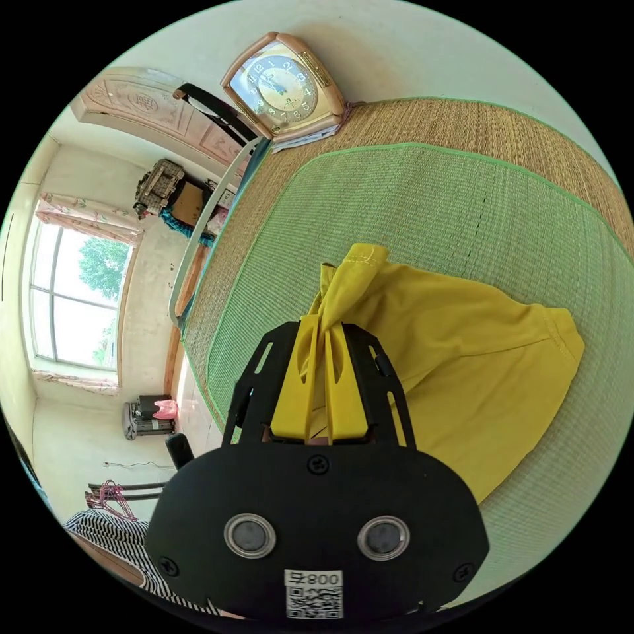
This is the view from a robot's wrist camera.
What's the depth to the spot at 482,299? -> Approximately 0.160 meters.
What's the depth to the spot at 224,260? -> Approximately 0.583 meters.
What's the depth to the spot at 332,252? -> Approximately 0.309 meters.
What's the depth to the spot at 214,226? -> Approximately 1.672 meters.
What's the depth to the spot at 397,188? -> Approximately 0.250 meters.
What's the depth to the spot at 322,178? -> Approximately 0.362 meters.
